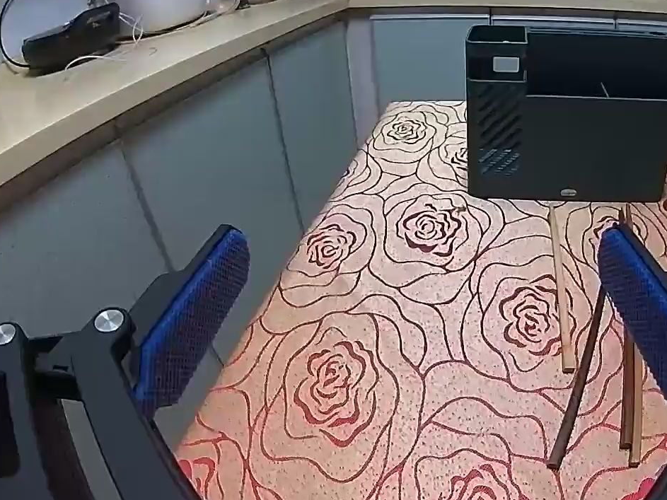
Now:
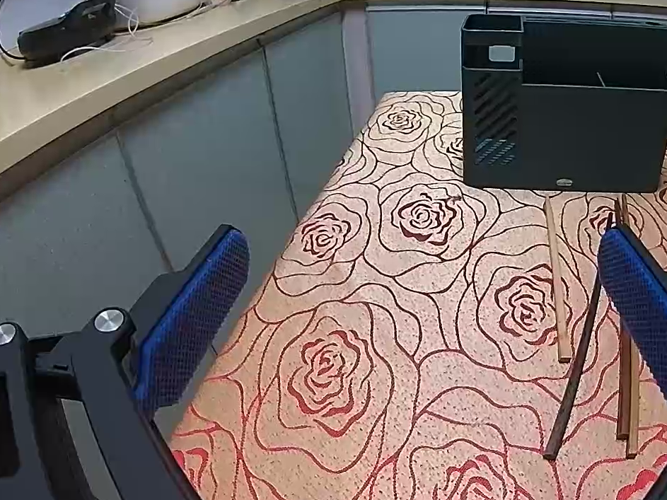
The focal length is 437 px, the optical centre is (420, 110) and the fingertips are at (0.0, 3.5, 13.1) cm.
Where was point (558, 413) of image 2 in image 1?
[562, 424]
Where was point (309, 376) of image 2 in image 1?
[315, 387]
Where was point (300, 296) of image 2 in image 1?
[305, 307]
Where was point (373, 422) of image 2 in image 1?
[378, 432]
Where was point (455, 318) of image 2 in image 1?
[460, 329]
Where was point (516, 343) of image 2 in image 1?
[520, 353]
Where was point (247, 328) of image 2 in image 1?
[253, 339]
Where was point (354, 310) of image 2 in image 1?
[360, 321]
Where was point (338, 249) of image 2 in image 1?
[343, 260]
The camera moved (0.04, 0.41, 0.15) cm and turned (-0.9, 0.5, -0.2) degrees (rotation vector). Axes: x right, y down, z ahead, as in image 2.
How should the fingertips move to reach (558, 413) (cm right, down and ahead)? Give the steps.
Same point in image 1: (562, 424)
Lens distortion: too large to triangulate
Depth ≈ 19.8 cm
Right of the camera ≈ 8.0 cm
Down from the camera ≈ 17.5 cm
From the fingertips = (right, down, depth) - fingertips = (8.0, 17.5, 19.8) - (0.0, 3.5, 13.1) = (8.0, 14.0, 6.7) cm
Would closing now pinch that exact spot? no
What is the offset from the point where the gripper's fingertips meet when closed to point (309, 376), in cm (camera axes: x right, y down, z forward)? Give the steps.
Same point in image 1: (315, 387)
Lens distortion: too large to triangulate
Depth ≈ 23.3 cm
Right of the camera ≈ -7.0 cm
Down from the camera ≈ 16.9 cm
From the fingertips = (right, down, depth) - fingertips = (-7.0, 16.9, 23.3) - (0.0, 3.5, 13.1) = (-7.0, 13.4, 10.2) cm
Would closing now pinch that exact spot? no
